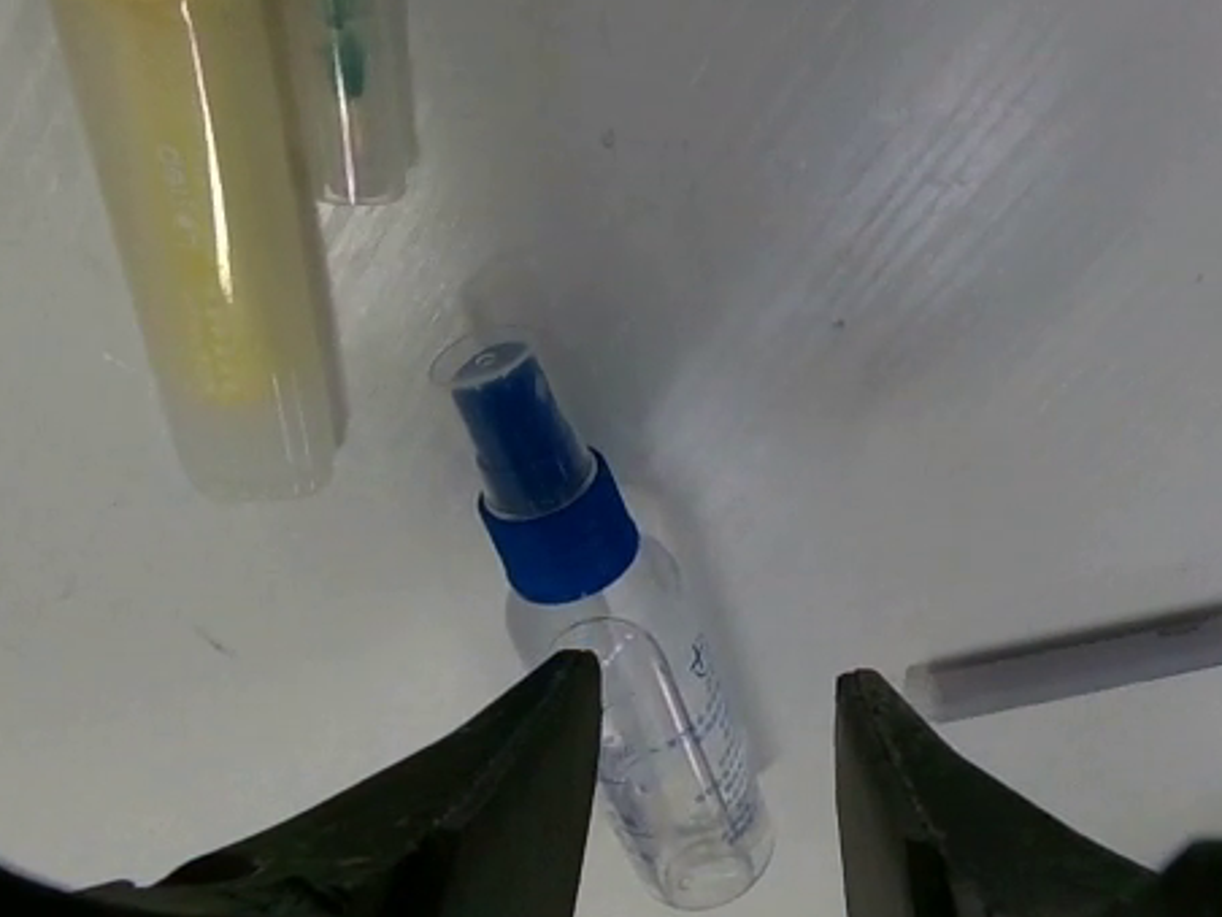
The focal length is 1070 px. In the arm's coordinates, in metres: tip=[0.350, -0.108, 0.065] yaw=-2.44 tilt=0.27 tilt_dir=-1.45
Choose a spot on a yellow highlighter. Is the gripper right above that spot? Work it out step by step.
Yellow highlighter: pixel (196, 204)
Going straight down, the gripper lands at: (677, 472)
Gap right in the picture ≈ -0.063 m
Gap up in the picture ≈ 0.057 m
Picture right, in the arm's axes = (cos(yaw), sin(yaw)) = (cos(-2.44), sin(-2.44)) = (-0.764, -0.645)
Picture up, in the arm's axes = (-sin(yaw), cos(yaw)) = (0.645, -0.764)
Move = gap right * picture right + gap up * picture up = -0.063 * (-0.764, -0.645) + 0.057 * (0.645, -0.764) = (0.085, -0.003) m
New position = tip + move = (0.350, -0.108) + (0.085, -0.003) = (0.435, -0.111) m
Length of the move = sqrt(0.085^2 + (-0.003)^2) = 0.085 m
Lined up (within 0.02 m)? 0.085 >= 0.02, so no
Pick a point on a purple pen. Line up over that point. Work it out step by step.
Purple pen: pixel (1161, 647)
Going straight down, the gripper lands at: (677, 472)
Gap right in the picture ≈ 0.105 m
Gap up in the picture ≈ -0.055 m
Picture right, in the arm's axes = (cos(yaw), sin(yaw)) = (cos(-2.44), sin(-2.44)) = (-0.764, -0.645)
Picture up, in the arm's axes = (-sin(yaw), cos(yaw)) = (0.645, -0.764)
Move = gap right * picture right + gap up * picture up = 0.105 * (-0.764, -0.645) + (-0.055) * (0.645, -0.764) = (-0.116, -0.026) m
New position = tip + move = (0.350, -0.108) + (-0.116, -0.026) = (0.234, -0.134) m
Length of the move = sqrt((-0.116)^2 + (-0.026)^2) = 0.119 m
Lined up before the move (within 0.02 m)? 0.119 >= 0.02, so no
